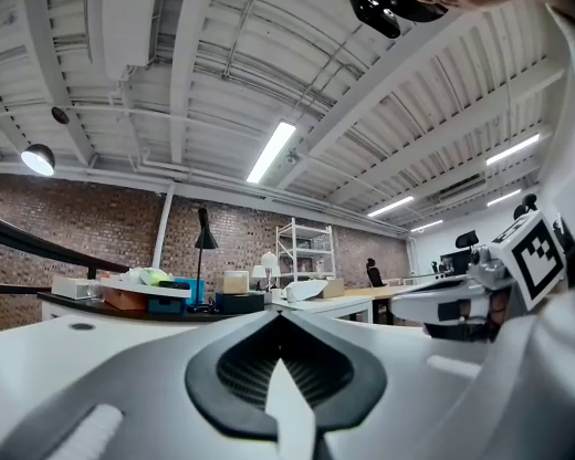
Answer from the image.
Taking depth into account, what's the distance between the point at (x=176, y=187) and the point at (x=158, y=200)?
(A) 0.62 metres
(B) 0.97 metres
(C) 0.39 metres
(C) 0.39 metres
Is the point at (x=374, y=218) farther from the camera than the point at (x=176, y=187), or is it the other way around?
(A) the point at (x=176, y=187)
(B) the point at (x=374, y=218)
(B) the point at (x=374, y=218)
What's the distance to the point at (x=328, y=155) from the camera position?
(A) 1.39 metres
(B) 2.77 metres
(B) 2.77 metres
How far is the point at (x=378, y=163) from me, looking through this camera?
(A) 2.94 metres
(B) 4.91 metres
(A) 2.94 metres
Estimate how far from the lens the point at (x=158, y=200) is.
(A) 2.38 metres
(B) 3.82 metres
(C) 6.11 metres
(A) 2.38 metres
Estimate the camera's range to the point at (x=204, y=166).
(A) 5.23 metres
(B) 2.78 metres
(B) 2.78 metres
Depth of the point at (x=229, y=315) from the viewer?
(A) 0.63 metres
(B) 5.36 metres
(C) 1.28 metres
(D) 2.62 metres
(A) 0.63 metres
